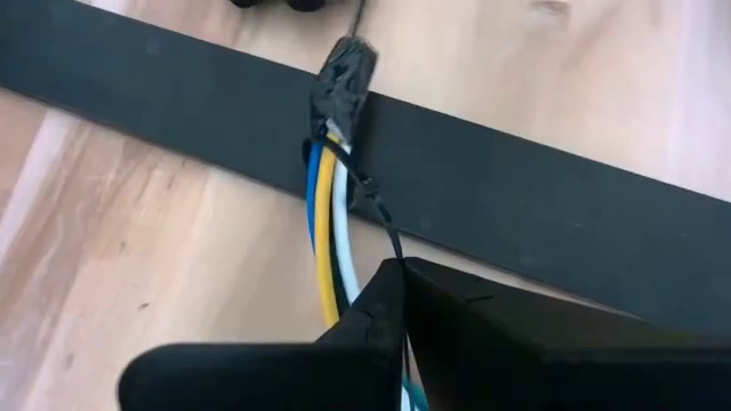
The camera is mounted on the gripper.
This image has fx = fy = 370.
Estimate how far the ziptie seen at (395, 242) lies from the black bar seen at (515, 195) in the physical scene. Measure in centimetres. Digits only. 5.0
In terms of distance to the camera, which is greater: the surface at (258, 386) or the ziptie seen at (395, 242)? ziptie seen at (395, 242)
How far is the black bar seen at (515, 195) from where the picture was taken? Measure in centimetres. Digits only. 14.4
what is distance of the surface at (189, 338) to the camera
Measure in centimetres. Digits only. 14.7
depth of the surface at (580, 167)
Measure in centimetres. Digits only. 14.3
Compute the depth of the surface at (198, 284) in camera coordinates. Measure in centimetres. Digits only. 15.1
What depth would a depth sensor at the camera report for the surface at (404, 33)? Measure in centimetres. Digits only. 16.3
